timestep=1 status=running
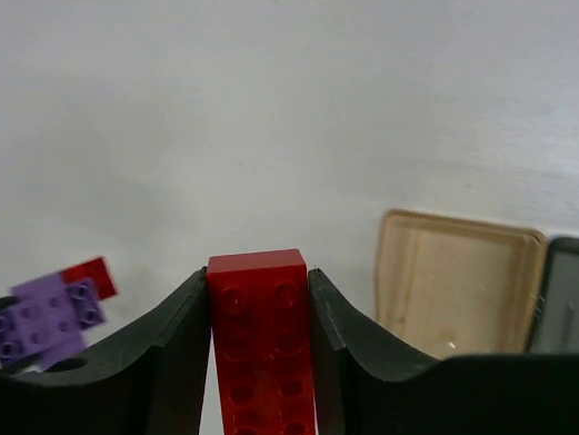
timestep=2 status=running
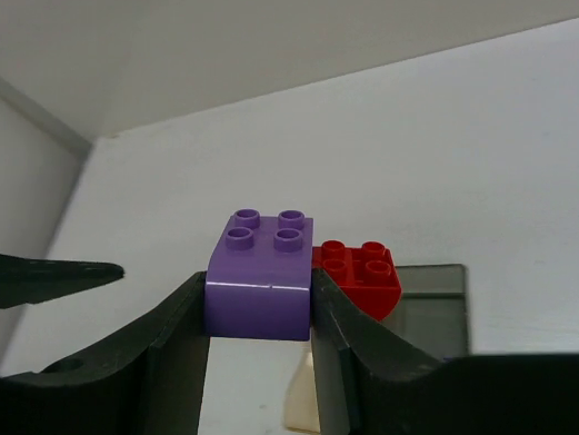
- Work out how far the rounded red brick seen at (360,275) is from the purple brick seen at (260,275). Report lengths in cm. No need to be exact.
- I'd say 5 cm.
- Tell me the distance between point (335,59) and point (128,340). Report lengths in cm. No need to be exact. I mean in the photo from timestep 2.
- That's roughly 63 cm.
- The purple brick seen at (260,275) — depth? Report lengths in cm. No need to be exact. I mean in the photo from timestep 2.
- The camera is 13 cm from the purple brick seen at (260,275).
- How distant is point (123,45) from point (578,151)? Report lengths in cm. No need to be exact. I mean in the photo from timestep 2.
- Estimated: 64 cm.
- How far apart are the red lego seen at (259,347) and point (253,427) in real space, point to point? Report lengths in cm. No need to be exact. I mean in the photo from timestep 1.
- ~3 cm
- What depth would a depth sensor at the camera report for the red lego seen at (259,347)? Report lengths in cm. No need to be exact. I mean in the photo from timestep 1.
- The depth is 14 cm.
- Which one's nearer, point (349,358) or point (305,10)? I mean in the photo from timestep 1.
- Point (349,358) is in front.
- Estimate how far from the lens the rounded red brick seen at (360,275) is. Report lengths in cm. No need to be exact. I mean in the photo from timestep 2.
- 17 cm from the camera.
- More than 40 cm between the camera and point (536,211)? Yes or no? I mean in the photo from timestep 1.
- No
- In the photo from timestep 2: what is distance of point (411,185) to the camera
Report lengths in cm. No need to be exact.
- I'd estimate 54 cm.
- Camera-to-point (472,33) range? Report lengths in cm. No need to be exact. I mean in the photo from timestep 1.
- Point (472,33) sits about 29 cm away.
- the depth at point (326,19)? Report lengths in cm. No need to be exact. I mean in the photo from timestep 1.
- That's 33 cm.
